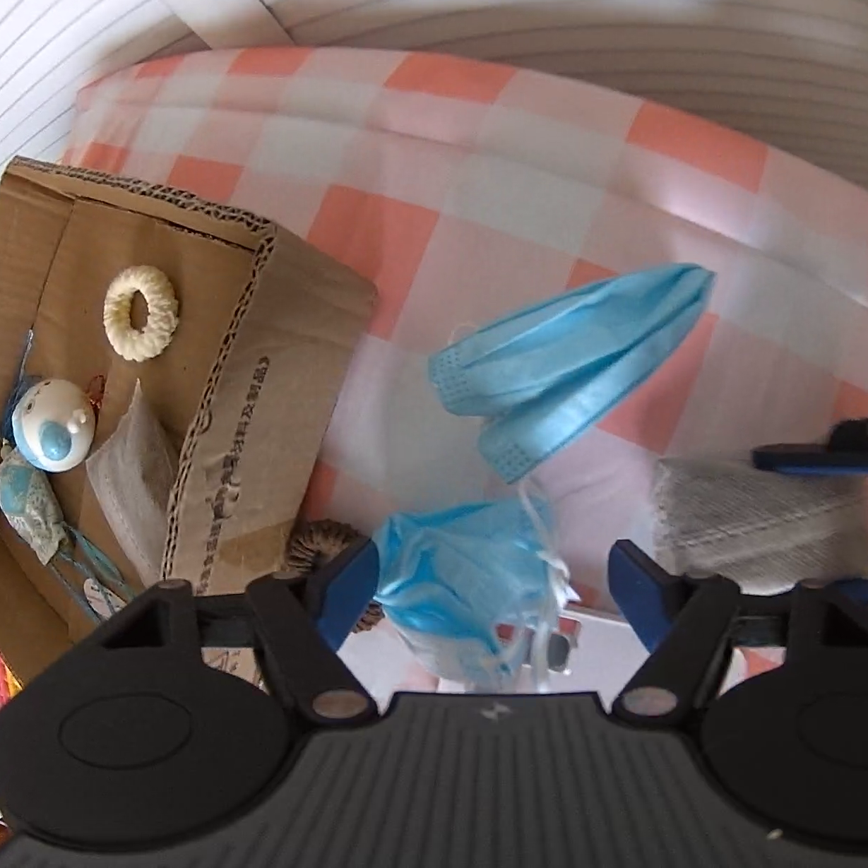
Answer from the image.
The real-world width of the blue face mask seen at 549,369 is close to 3 cm.
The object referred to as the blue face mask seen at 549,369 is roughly 7 cm long.
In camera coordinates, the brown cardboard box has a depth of 14 cm.
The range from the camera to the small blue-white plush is 18 cm.
